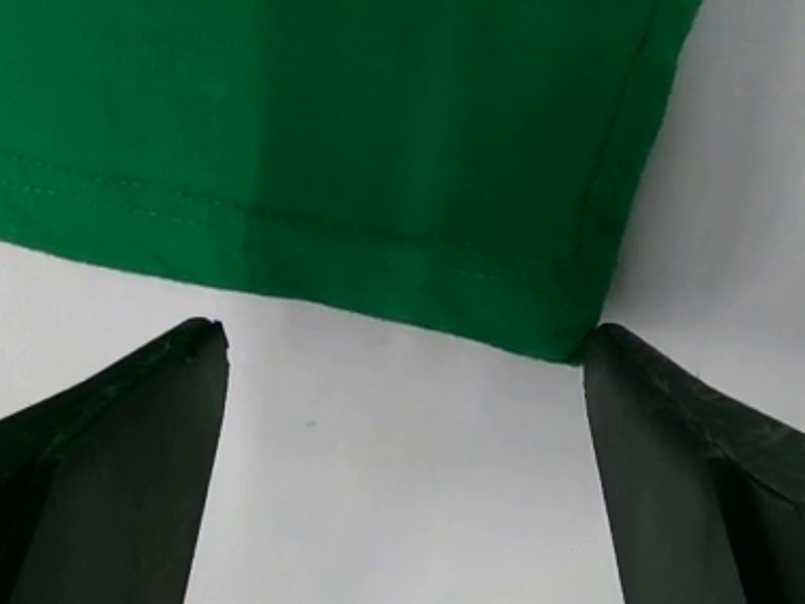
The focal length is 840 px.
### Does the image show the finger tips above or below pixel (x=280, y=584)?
above

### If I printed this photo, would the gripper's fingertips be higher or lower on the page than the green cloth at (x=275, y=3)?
lower

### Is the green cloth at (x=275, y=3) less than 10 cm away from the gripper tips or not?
yes

